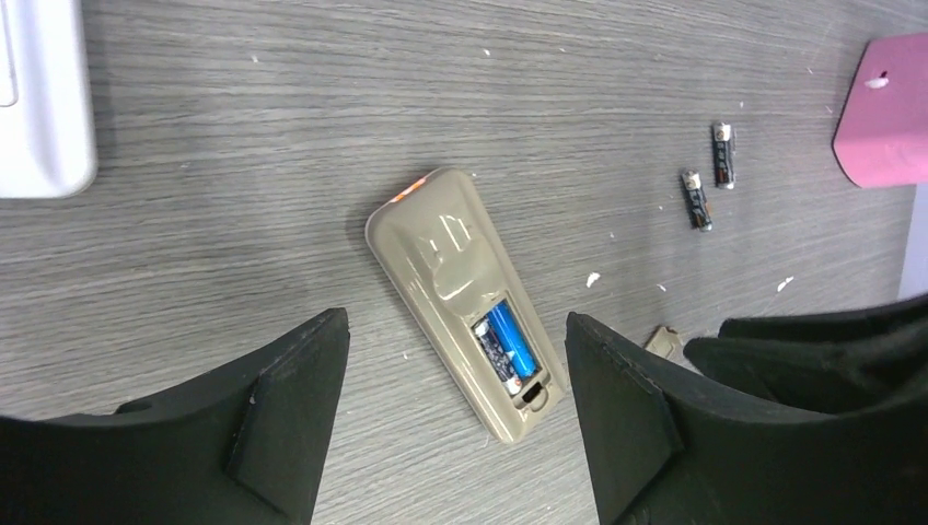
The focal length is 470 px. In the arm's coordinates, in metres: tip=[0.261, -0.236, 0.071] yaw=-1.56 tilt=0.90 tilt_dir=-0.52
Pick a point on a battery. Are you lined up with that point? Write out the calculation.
Battery: pixel (500, 317)
Going straight down, the gripper lands at: (381, 292)
Offset right in the image ≈ 0.047 m
Offset up in the image ≈ -0.013 m
Image right, in the arm's axes = (cos(yaw), sin(yaw)) = (cos(-1.56), sin(-1.56)) = (0.011, -1.000)
Image up, in the arm's axes = (-sin(yaw), cos(yaw)) = (1.000, 0.011)
Move = offset right * image right + offset up * image up = 0.047 * (0.011, -1.000) + (-0.013) * (1.000, 0.011) = (-0.012, -0.047) m
New position = tip + move = (0.261, -0.236) + (-0.012, -0.047) = (0.249, -0.283) m
Length of the move = sqrt((-0.012)^2 + (-0.047)^2) = 0.049 m
Lined up (within 0.02 m)? 0.049 >= 0.02, so no
